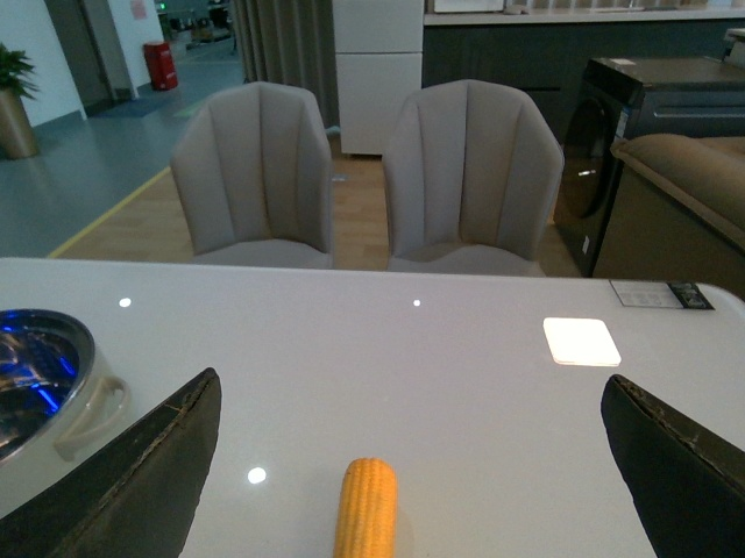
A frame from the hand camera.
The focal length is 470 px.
- For alignment with the corn, would you move the gripper left or right?
- left
- How far past the fingertips, in the pointing direction, is the corn?
- 0.161 m
